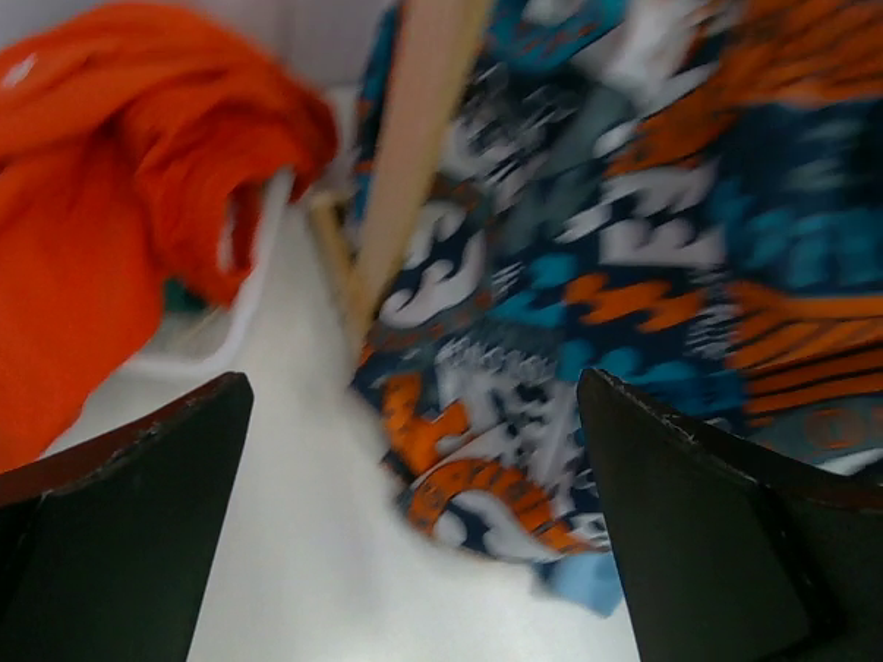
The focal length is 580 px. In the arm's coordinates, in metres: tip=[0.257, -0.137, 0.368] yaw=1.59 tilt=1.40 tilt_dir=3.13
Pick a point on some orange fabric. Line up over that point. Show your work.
Orange fabric: pixel (107, 141)
Spot straight below the gripper: (339, 555)
Error right in the picture ≈ -0.202 m
Error up in the picture ≈ 0.275 m
Picture right, in the arm's axes = (cos(yaw), sin(yaw)) = (cos(1.59), sin(1.59)) = (-0.019, 1.000)
Picture up, in the arm's axes = (-sin(yaw), cos(yaw)) = (-1.000, -0.019)
Move = error right × picture right + error up × picture up = -0.202 × (-0.019, 1.000) + 0.275 × (-1.000, -0.019) = (-0.271, -0.207) m
Target = tip + move = (0.257, -0.137) + (-0.271, -0.207) = (-0.014, -0.344) m
Length of the move = √((-0.271)² + (-0.207)²) = 0.341 m
Already lined up (within 0.02 m)? 0.341 ≥ 0.02, so no
